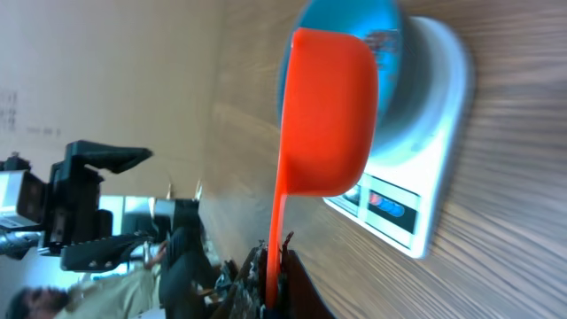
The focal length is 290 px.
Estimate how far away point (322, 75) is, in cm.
9.1
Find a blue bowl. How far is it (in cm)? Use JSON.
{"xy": [357, 18], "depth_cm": 28.8}
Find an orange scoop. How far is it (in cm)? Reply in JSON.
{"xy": [331, 82], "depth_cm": 9.1}
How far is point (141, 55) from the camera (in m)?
0.874
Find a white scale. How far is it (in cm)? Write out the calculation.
Pixel: (392, 202)
Endpoints: (372, 232), (462, 43)
Apparent size = sqrt((462 - 372)**2 + (232 - 43)**2) = 209 px
Physical size ~ 19.5 cm
Distance from the camera = focal length * physical size / apparent size = 290 * 19.5 / 209 = 27.1 cm
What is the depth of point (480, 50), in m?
0.239
